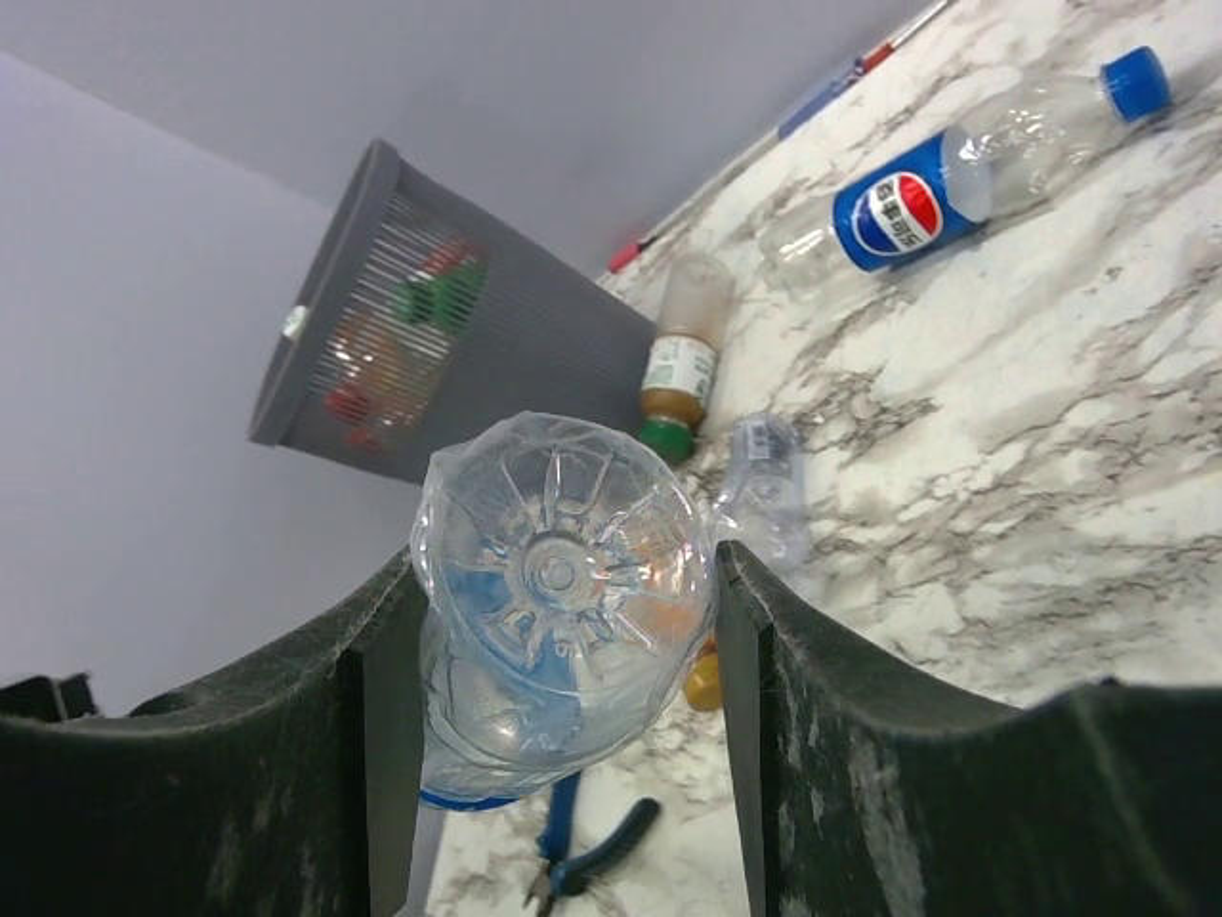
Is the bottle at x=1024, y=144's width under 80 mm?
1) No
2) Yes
2)
